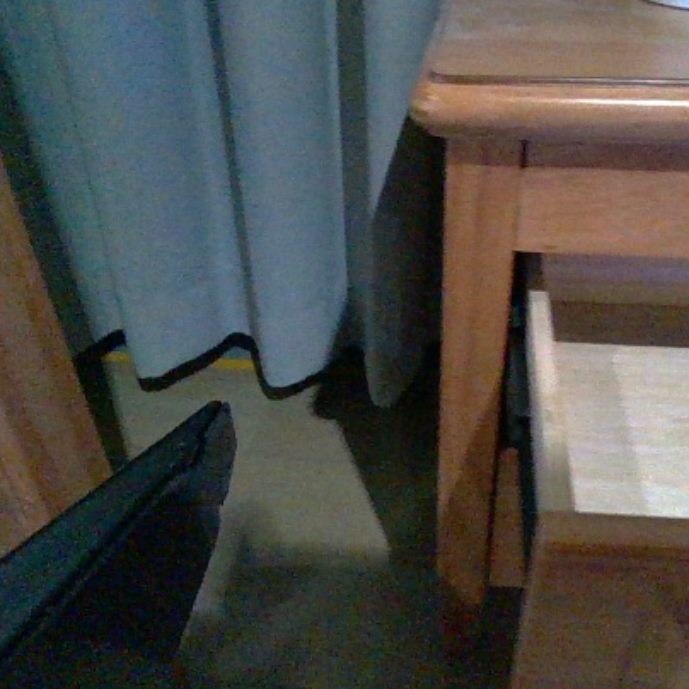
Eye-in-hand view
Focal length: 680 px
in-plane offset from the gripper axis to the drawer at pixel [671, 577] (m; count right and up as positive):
(0.057, -0.100)
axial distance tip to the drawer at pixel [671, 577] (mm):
50
